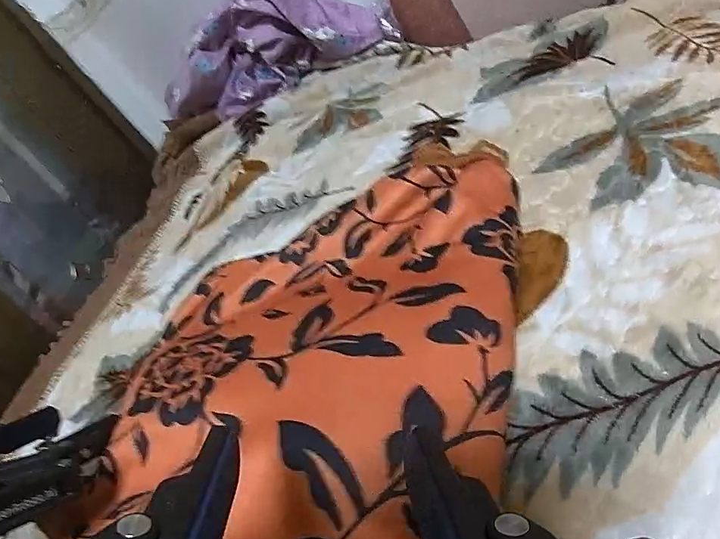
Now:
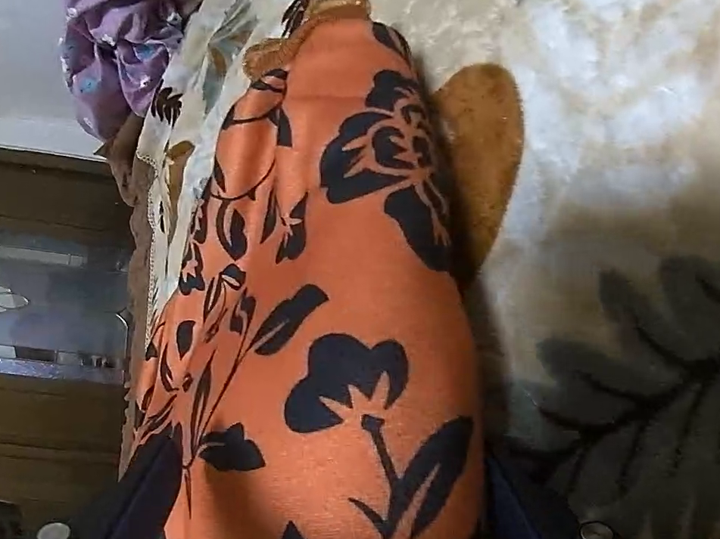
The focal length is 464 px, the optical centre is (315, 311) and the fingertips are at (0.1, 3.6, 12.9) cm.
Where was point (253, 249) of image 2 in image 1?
[369, 257]
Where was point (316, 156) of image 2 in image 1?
[463, 227]
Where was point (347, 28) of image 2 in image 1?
[500, 172]
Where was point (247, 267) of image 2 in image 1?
[355, 266]
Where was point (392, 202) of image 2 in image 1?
[505, 268]
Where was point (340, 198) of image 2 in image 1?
[479, 253]
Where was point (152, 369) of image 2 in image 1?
[195, 303]
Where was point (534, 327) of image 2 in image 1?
[538, 366]
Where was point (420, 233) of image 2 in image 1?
[511, 289]
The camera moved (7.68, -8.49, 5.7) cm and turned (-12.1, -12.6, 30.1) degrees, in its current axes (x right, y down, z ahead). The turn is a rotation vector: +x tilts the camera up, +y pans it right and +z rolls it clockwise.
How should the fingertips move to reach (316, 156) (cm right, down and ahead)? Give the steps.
In image 1: (463, 227)
Lens distortion: small
Without the rotation = (463, 227) rotated by (12.1, 12.6, -30.1) degrees = (495, 5)
Parallax in x = 495 - 316 = 179 px
Pixels from centre = 495 - 315 = 180 px
Depth = (focal length * move right - pixels from centre * move ahead) / parallax = (464 * 7.68 - 180 * 5.7) / 179 = (3563.52 - 1026) / 179 = 2537.52 / 179 = 14.2 cm
Right of the camera ≈ 0.0 cm
Down from the camera ≈ -4.9 cm
Offset = (right, down, depth) - fingertips = (0.0, -4.9, 14.2) - (0.1, 3.6, 12.9) = (-0.1, -8.5, 1.3) cm
If I closed now, would that point be between the fingertips? no
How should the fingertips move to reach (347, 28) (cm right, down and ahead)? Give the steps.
In image 1: (500, 172)
Lens distortion: too large to triangulate
Depth by eye ≈ 14.2 cm
Right of the camera ≈ 1.1 cm
Down from the camera ≈ -10.0 cm
Offset = (right, down, depth) - fingertips = (1.1, -10.0, 14.2) - (0.1, 3.6, 12.9) = (1.0, -13.6, 1.3) cm
If I closed now, would that point be between the fingertips? no
